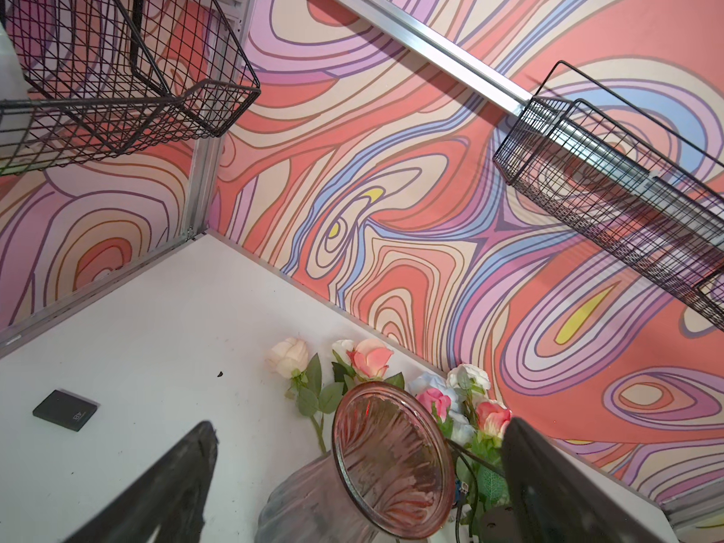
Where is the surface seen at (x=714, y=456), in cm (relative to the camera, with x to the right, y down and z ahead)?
(70.7, 34.7, 62.6)

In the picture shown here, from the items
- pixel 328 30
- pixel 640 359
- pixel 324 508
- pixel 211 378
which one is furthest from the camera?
pixel 640 359

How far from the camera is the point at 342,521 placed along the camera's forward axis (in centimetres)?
23.5

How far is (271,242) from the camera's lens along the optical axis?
642 millimetres

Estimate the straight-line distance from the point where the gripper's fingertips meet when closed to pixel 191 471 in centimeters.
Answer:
4.5

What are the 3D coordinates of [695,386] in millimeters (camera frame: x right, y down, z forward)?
(620, 201, 577)

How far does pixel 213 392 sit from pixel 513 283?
527 mm

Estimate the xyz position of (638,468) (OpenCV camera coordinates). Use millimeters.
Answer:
(604, 402, 678)

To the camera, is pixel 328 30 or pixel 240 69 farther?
pixel 240 69

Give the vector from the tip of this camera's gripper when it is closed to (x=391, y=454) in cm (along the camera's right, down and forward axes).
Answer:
(2.7, 9.6, 16.6)

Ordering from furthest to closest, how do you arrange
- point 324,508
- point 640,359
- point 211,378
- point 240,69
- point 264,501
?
point 640,359
point 240,69
point 211,378
point 264,501
point 324,508

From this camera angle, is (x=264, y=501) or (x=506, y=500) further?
(x=506, y=500)

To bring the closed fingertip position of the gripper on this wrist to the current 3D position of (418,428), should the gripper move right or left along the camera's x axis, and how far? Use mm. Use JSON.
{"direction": "right", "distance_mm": 49}

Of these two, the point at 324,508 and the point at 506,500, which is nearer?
the point at 324,508

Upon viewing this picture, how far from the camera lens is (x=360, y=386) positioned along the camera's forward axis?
0.25 m

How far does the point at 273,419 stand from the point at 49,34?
0.45 meters

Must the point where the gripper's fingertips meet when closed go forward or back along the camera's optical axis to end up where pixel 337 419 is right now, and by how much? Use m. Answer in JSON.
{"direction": "forward", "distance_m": 0.119}

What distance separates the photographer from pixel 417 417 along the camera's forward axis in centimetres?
25.7

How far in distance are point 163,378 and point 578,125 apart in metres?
0.63

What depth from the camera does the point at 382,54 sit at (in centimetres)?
46.2

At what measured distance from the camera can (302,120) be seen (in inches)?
20.73

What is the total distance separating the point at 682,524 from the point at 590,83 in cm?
87.9

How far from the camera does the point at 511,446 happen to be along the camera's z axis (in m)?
0.09

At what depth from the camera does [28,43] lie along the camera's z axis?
265 mm

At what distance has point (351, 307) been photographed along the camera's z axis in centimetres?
66.6

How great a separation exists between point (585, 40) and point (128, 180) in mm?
677

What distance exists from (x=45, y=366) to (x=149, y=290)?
5.85 inches
